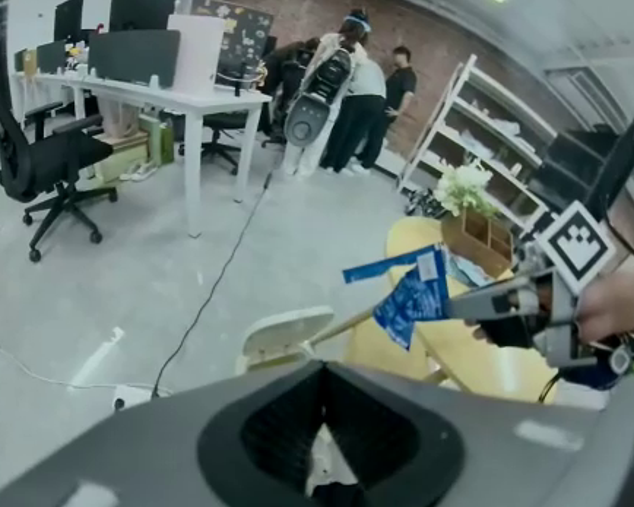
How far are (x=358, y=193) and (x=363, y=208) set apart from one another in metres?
0.31

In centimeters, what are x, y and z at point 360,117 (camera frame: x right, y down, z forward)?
(45.3, -143.6, 208.0)

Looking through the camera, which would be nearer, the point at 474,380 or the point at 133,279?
the point at 474,380

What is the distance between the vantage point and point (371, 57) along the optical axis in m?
2.49

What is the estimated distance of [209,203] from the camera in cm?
144.6

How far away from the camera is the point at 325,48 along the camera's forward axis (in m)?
1.37

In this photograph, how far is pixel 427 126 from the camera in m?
2.81

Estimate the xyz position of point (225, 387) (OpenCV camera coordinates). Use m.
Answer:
(-0.037, 0.054, 0.076)

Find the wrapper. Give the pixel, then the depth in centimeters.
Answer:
(412, 298), 24.4 centimeters

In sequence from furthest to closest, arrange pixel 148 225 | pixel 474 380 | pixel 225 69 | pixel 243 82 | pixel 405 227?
pixel 148 225 → pixel 243 82 → pixel 225 69 → pixel 405 227 → pixel 474 380

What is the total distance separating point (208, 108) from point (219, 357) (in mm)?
1025

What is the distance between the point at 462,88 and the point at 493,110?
0.55 meters

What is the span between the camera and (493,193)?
277.7 cm

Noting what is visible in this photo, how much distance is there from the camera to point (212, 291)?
1.01 m

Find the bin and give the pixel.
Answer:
(285,335)

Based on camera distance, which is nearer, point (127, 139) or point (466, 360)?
point (466, 360)

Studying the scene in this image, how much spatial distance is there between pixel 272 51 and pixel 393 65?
173.5cm

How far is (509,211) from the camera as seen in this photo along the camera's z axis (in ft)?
8.55

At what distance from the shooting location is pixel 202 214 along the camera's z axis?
1.35 m
